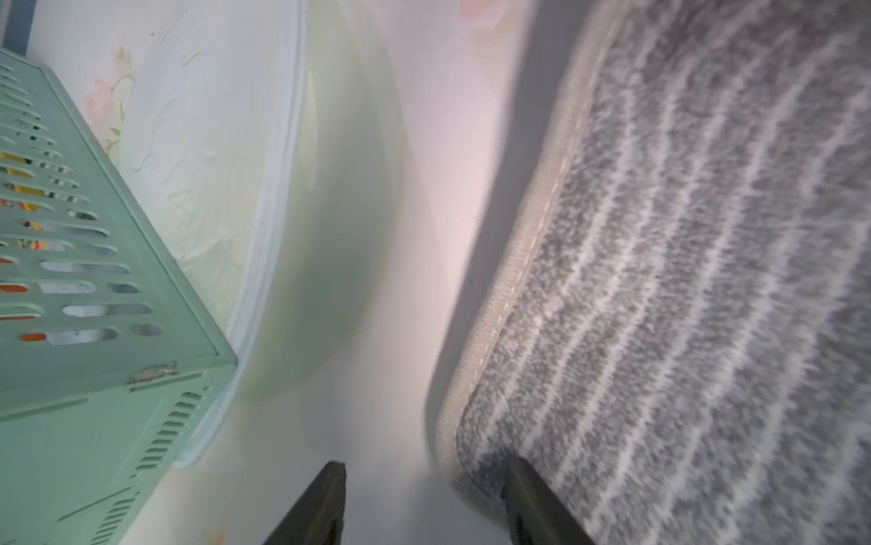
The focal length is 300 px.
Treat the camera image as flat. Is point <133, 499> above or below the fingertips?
below
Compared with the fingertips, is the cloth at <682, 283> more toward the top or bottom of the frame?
top
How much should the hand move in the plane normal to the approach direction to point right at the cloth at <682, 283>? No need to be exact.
right: 0.06 meters, then up: 0.05 meters
